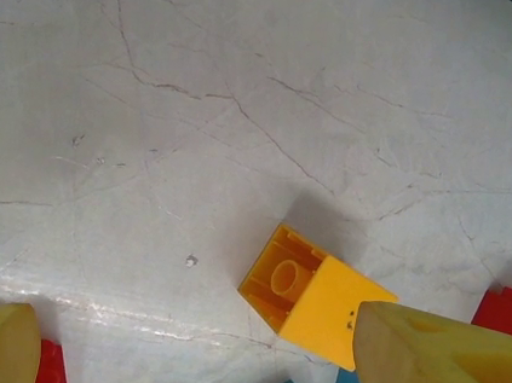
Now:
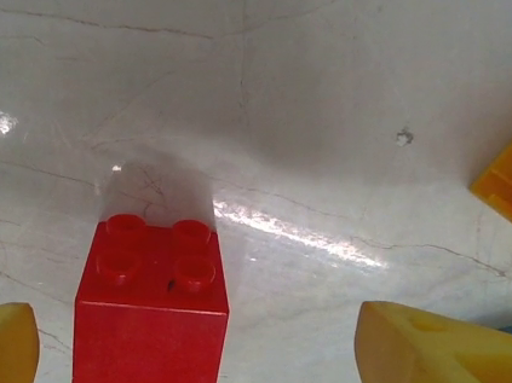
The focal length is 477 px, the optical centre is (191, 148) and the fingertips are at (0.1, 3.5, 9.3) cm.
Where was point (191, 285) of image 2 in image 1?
out of view
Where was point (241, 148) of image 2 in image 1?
[77, 280]
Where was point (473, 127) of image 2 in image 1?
[235, 250]
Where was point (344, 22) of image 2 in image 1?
[142, 190]
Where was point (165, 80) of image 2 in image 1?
[17, 236]
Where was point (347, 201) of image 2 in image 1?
[157, 309]
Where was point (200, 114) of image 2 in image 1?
[45, 258]
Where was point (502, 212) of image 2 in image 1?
[254, 306]
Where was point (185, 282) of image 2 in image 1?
out of view
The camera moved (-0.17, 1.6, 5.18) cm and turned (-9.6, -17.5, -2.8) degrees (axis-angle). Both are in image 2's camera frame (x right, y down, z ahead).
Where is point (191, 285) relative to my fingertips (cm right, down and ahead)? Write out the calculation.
Match in image 1: out of view, so can't triangulate
Estimated depth: about 9.9 cm
Right of the camera = (x - centre x) * depth / focal length = (191 - 191) * 9.9 / 477 = 0.0 cm
Down from the camera = (y - centre y) * depth / focal length = (285 - 148) * 9.9 / 477 = 2.8 cm
Offset = (right, down, depth) - fingertips = (0.0, 2.8, 9.9) - (0.1, 3.5, 9.3) = (-0.1, -0.7, 0.6) cm
Between the fingers? maybe
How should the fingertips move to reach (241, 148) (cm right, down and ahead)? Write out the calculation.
Match in image 1: (77, 280)
Lens distortion: small
Corrected for the turn = (77, 280) rotated by (9.6, 17.5, 2.8) degrees = (222, 192)
Disparity in y = 192 - 148 = 44 px
Pixels from centre = 192 - 148 = 44 px
Depth = (focal length * move down - pixels from centre * move ahead) / disparity = (477 * 1.6 - 44 * 5.18) / 44 = (763.2 - 227.92) / 44 = 535.28 / 44 = 12.2 cm
Right of the camera = (x - centre x) * depth / focal length = (241 - 191) * 12.2 / 477 = 1.3 cm
Down from the camera = (y - centre y) * depth / focal length = (148 - 148) * 12.2 / 477 = 0.0 cm
Offset = (right, down, depth) - fingertips = (1.3, 0.0, 12.2) - (0.1, 3.5, 9.3) = (1.2, -3.5, 2.9) cm
Between the fingers? no
